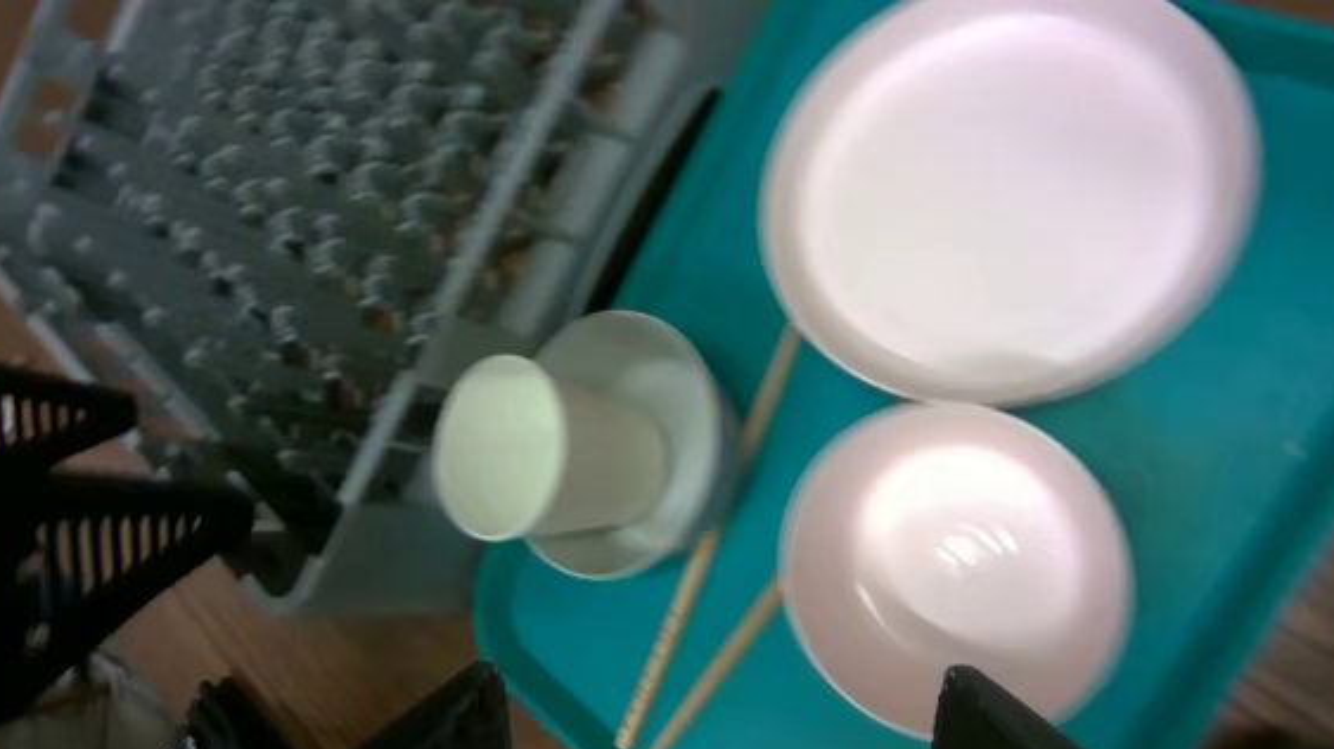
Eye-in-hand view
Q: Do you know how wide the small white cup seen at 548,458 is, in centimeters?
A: The small white cup seen at 548,458: about 6.3 cm.
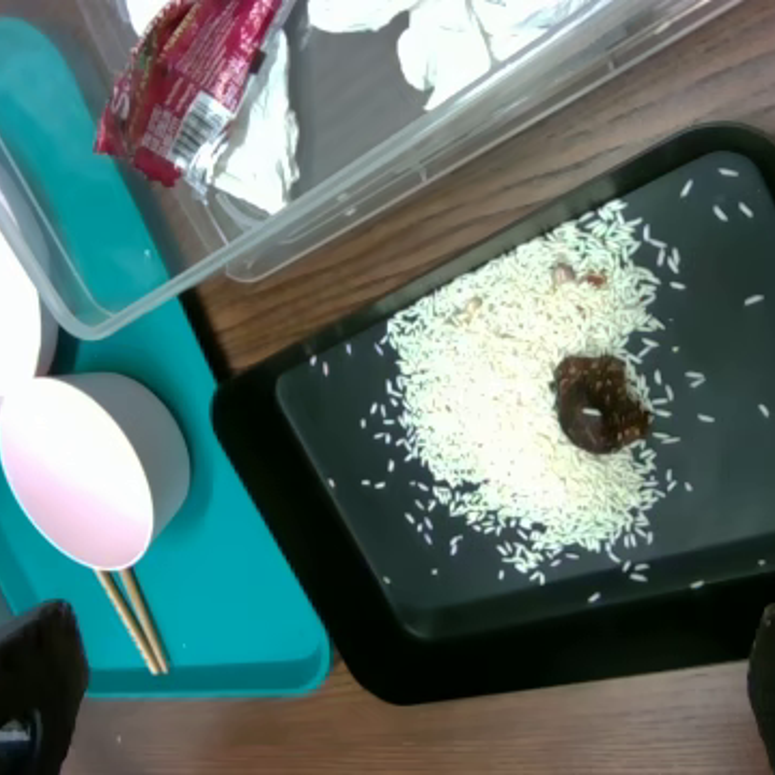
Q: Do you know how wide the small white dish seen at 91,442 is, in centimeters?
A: The small white dish seen at 91,442: about 11.6 cm.
